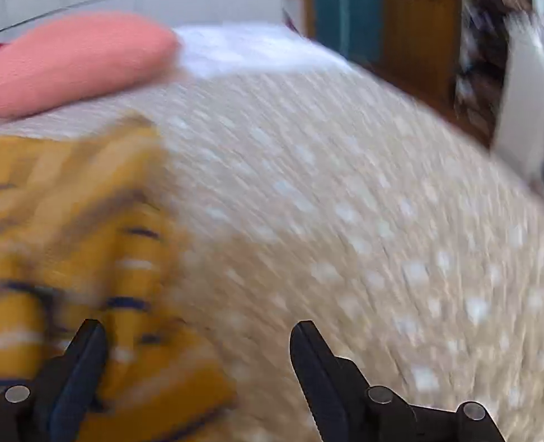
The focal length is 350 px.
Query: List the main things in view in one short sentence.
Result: There is a bed with a beige and white speckled cover, a yellow and navy cloth, a coral-pink cushion, a white sheet and two black gripper fingers.
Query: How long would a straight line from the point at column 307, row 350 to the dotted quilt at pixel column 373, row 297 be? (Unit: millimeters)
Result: 119 mm or so.
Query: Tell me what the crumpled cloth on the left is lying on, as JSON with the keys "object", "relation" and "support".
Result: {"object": "yellow and navy cloth", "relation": "on", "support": "bed with a beige and white speckled cover"}
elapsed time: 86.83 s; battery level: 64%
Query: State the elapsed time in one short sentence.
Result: The elapsed time is 86.83 s.
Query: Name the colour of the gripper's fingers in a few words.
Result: Black
